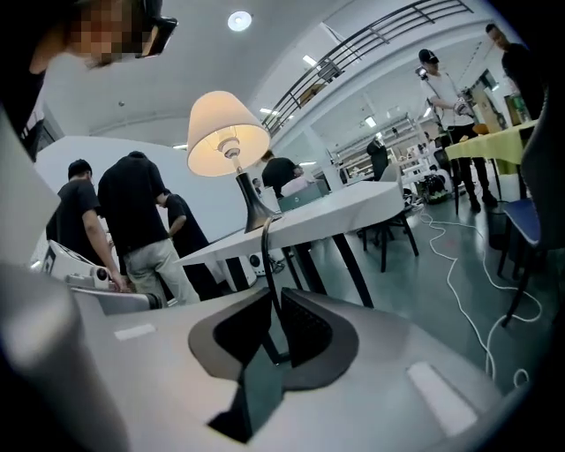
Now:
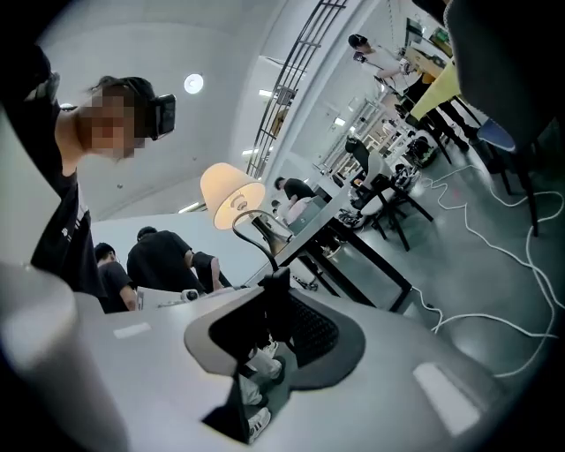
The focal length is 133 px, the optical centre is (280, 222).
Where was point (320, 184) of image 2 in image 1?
[325, 171]
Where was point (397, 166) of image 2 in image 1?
[405, 189]
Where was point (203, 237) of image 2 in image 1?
[188, 180]
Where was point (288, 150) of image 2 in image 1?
[308, 124]
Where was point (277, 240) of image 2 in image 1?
[260, 212]
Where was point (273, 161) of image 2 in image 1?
[288, 130]
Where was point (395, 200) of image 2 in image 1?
[391, 220]
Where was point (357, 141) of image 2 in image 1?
[381, 147]
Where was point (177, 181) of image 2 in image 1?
[182, 115]
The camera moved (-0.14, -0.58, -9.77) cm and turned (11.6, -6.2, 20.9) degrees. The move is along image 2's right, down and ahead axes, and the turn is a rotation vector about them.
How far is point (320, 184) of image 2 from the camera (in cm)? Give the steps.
Match in image 1: (325, 171)
Lens distortion: small
Without the rotation = (325, 171) rotated by (-11.6, 6.2, -20.9) degrees = (322, 184)
Disparity in x = 322 − 320 = 2 px, too small to triangulate
Depth ≈ 309.4 cm
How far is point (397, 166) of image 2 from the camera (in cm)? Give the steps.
Match in image 1: (405, 189)
Lens distortion: too large to triangulate
Depth ≈ 213.5 cm
